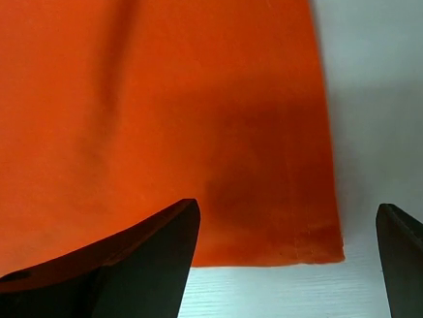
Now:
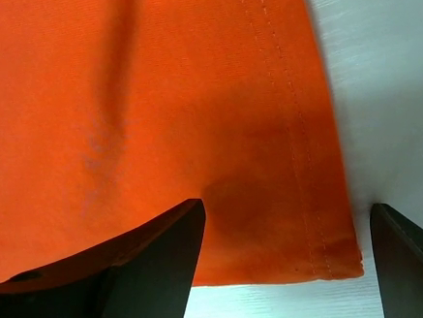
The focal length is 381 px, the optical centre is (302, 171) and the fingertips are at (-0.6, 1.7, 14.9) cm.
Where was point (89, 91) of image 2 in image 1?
[86, 73]
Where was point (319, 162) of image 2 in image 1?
[309, 152]
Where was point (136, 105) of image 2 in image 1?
[134, 88]
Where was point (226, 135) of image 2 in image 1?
[221, 123]
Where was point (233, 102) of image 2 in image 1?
[230, 91]
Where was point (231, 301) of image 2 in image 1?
[213, 282]
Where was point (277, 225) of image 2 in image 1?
[264, 211]
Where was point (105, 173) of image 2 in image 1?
[97, 153]
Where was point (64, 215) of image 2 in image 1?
[51, 193]
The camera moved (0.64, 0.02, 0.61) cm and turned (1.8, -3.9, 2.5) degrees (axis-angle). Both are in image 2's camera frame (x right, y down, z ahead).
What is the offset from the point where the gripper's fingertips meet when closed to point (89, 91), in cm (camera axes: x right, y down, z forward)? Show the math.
Match in image 1: (86, 73)
Lens distortion: small
Without the rotation = (86, 73) rotated by (-1.8, 3.9, -2.5) degrees = (117, 97)
Shift in x = 117 − 89 = 28 px
Pixels from centre = 117 − 302 = -185 px
Depth = (focal length × move right − pixels from centre × move ahead) ÷ shift = (381 × 0.64 − (-185) × 0.61) ÷ 28 = (243.84 − (-112.85)) ÷ 28 = 356.69 ÷ 28 = 12.7 cm
Right of the camera = (x − centre x) × depth ÷ focal length = (89 − 302) × 12.7 ÷ 381 = -7.1 cm
Down from the camera = (y − centre y) × depth ÷ focal length = (91 − 171) × 12.7 ÷ 381 = -2.7 cm
Offset = (right, down, depth) − fingertips = (-7.1, -2.7, 12.7) − (-0.6, 1.7, 14.9) = (-6.5, -4.4, -2.2) cm
Between the fingers? no
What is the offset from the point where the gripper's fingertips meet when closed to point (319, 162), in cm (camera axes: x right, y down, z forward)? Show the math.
Match in image 1: (309, 152)
Lens distortion: small
Without the rotation = (309, 152) rotated by (-1.8, 3.9, -2.5) degrees = (334, 163)
Shift in x = 334 − 319 = 15 px
Pixels from centre = 334 − 302 = 32 px
Depth = (focal length × move right − pixels from centre × move ahead) ÷ shift = (381 × 0.64 − 32 × 0.61) ÷ 15 = (243.84 − 19.52) ÷ 15 = 224.32 ÷ 15 = 15.0 cm
Right of the camera = (x − centre x) × depth ÷ focal length = (319 − 302) × 15.0 ÷ 381 = 0.7 cm
Down from the camera = (y − centre y) × depth ÷ focal length = (162 − 171) × 15.0 ÷ 381 = -0.4 cm
Offset = (right, down, depth) − fingertips = (0.7, -0.4, 15.0) − (-0.6, 1.7, 14.9) = (1.3, -2.1, 0.1) cm
Between the fingers? no
